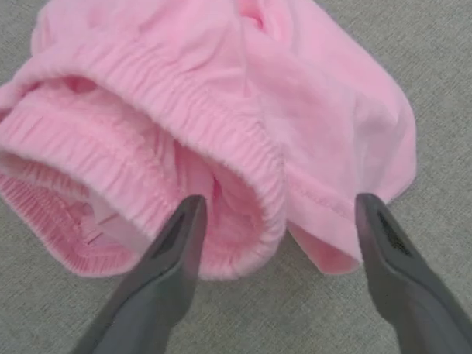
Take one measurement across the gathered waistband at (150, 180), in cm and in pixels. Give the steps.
True size ≈ 8.7 cm
Endpoints: (40, 53), (235, 277)
Apparent size = √((235 − 40)² + (277 − 53)²) = 297 px
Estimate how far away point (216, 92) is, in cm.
11.0
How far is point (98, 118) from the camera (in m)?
0.104
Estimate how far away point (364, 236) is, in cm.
9.6
